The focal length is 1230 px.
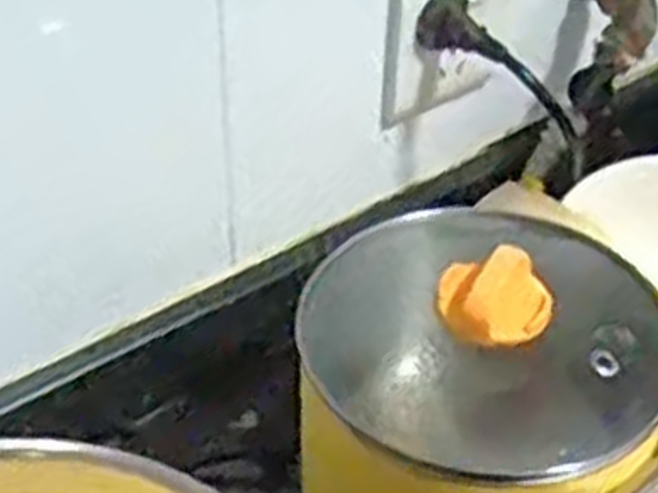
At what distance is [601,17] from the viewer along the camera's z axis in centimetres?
77.2

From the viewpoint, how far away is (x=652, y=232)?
31.20 inches

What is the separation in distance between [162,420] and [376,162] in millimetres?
211

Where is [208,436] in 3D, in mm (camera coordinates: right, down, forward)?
(-69, 109, 700)

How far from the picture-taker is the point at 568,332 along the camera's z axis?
21.53 inches

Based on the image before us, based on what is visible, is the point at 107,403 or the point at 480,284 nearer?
the point at 480,284

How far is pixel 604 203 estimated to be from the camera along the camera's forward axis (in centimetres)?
80.7

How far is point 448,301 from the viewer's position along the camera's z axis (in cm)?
53.0

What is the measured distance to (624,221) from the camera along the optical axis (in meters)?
0.801

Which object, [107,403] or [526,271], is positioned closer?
[526,271]

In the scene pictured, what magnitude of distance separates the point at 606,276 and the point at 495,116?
0.252 m

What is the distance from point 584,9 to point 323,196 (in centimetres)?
20.5

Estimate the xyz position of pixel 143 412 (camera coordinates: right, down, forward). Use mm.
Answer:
(-103, 92, 679)

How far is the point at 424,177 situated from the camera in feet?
2.575

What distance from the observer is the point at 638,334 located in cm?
54.4

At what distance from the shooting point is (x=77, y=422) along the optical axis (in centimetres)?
66.1

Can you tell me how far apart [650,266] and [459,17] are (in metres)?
0.231

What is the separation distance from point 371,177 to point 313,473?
9.37 inches

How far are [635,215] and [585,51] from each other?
10.9 cm

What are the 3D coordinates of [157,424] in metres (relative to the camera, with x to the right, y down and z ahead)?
(-0.096, 0.100, 0.684)
